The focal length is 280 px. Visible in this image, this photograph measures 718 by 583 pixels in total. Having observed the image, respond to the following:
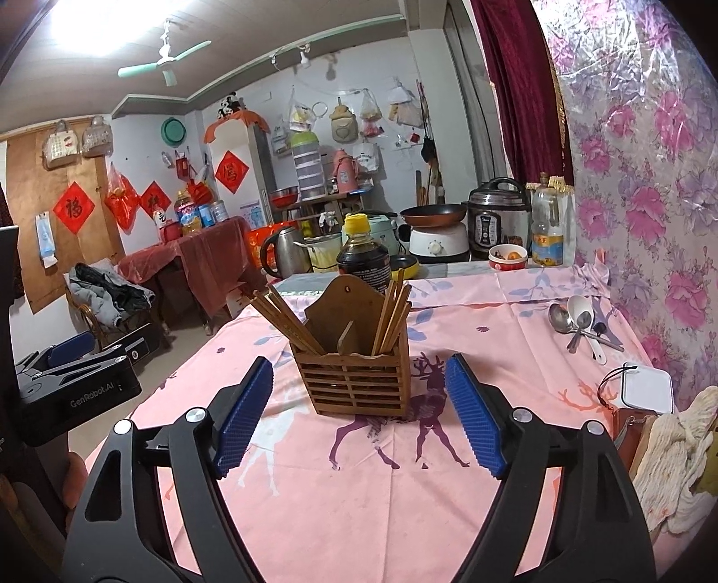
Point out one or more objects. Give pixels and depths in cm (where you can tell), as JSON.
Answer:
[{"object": "dark sauce bottle", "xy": [363, 260], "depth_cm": 36.4}, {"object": "wooden slatted utensil holder", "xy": [356, 381], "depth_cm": 34.6}, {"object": "flowered wall", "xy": [650, 179]}, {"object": "white box", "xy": [648, 388]}, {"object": "pink deer-print tablecloth", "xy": [359, 493], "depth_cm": 25.3}, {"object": "frying pan", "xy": [433, 213]}]

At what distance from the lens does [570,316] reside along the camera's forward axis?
437 mm

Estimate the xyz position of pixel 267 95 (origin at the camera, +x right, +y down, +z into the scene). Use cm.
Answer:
(-96.0, -199.0, 225.3)

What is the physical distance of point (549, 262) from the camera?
659 millimetres

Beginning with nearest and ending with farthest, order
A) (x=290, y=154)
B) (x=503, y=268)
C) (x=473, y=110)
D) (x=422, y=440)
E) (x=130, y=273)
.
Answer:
(x=422, y=440) < (x=503, y=268) < (x=130, y=273) < (x=473, y=110) < (x=290, y=154)

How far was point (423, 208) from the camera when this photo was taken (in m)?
1.066

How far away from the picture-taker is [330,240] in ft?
3.533

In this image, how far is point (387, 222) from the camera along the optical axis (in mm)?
1005

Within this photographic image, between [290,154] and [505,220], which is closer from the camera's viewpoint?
[505,220]

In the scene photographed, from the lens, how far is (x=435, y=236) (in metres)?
0.919

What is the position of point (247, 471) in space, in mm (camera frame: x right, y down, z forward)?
(-153, 253, 293)

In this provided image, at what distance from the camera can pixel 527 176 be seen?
2.862ft

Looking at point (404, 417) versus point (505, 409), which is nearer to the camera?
point (505, 409)

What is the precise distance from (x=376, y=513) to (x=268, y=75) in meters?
3.260

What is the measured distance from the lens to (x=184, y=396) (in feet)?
1.481

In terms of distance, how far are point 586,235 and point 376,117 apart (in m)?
2.212

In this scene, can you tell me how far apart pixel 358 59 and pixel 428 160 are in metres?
1.232

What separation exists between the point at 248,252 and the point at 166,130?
6.162 feet
